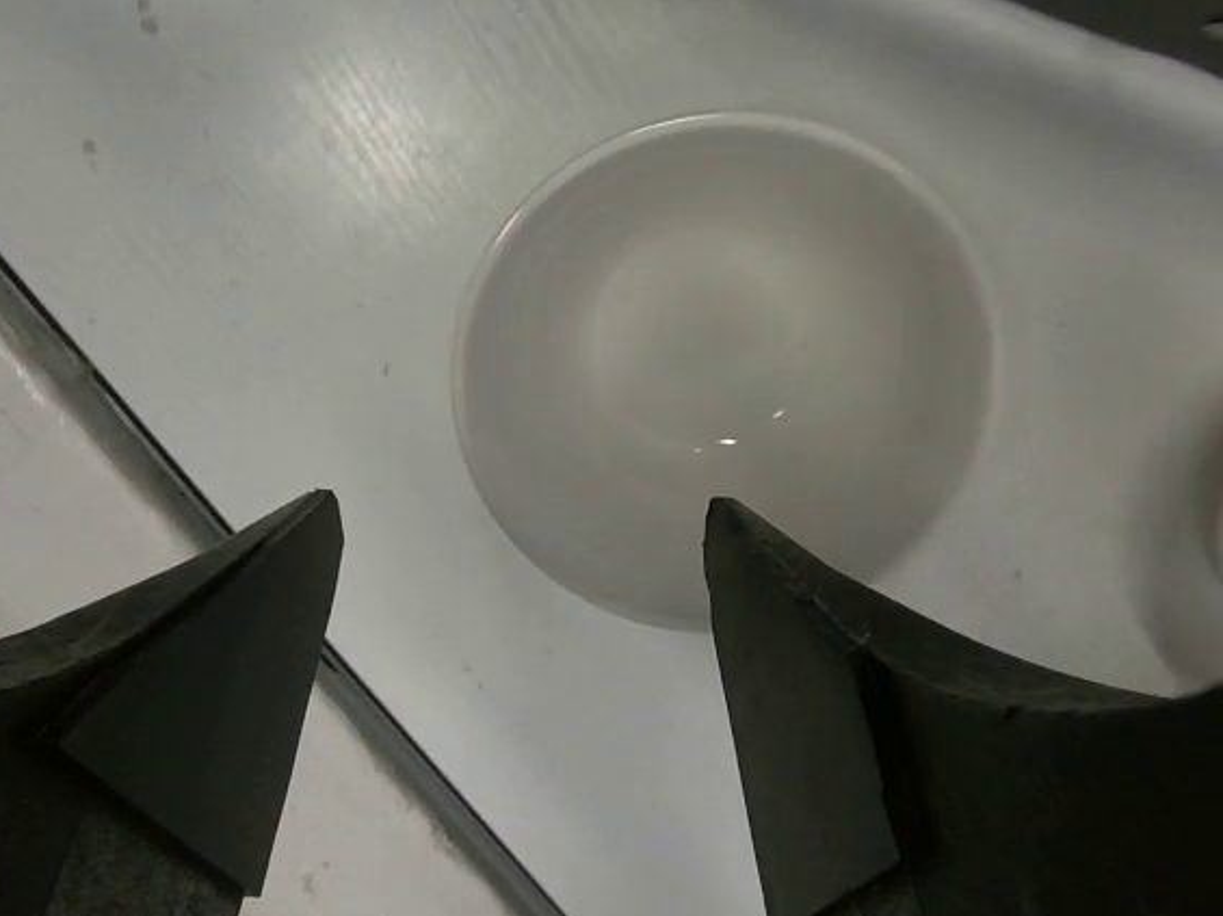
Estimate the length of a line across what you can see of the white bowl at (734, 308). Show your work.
Physical size ≈ 14.2 cm
Opposite edges: (460, 433), (979, 295)
Size in pixels = √((979 − 460)² + (433 − 295)²) = 537 px
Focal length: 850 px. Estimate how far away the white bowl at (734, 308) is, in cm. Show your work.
Distance = focal length × physical size ÷ size in pixels = 850 × 14.2 ÷ 537 = 22.5 cm
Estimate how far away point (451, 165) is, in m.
0.230
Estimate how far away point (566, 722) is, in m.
0.280
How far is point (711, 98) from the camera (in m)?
0.218
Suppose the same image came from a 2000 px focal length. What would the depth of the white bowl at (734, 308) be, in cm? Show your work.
Distance = focal length × physical size ÷ size in pixels = 2000 × 14.2 ÷ 537 = 52.9 cm
